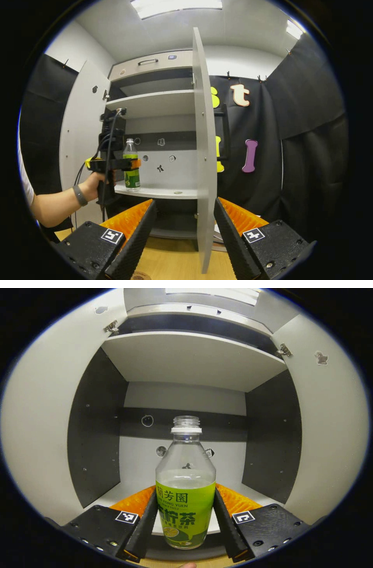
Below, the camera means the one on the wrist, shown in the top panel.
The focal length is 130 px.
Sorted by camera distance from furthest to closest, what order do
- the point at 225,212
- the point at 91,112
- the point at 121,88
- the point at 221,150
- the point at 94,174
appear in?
1. the point at 221,150
2. the point at 121,88
3. the point at 91,112
4. the point at 94,174
5. the point at 225,212

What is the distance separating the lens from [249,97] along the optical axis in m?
1.057

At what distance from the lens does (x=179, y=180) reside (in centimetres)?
70.6

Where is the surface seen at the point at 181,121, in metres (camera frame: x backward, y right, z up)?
(-0.748, -0.030, 0.123)

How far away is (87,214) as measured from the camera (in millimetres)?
337

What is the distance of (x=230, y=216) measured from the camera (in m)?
0.099

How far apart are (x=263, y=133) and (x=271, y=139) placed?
97mm

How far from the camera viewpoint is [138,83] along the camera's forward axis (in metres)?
0.633

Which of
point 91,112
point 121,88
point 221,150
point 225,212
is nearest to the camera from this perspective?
point 225,212

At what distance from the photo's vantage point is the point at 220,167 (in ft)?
3.241

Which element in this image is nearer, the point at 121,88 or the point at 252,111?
the point at 121,88

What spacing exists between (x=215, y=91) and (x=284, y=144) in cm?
82.0

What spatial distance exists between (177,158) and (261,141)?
0.769 metres

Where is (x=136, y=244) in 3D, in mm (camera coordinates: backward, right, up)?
(-59, -37, -85)

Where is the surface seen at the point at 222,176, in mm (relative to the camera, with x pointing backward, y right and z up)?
(-990, 286, -318)

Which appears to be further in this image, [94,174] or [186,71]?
[186,71]

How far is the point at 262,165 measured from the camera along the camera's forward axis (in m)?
0.984

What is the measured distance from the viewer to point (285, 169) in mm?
878

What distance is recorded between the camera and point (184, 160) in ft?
2.347

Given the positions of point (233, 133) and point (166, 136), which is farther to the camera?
point (233, 133)

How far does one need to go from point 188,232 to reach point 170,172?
1.276 ft

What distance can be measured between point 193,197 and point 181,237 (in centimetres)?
21.4

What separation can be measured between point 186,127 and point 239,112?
0.587 m
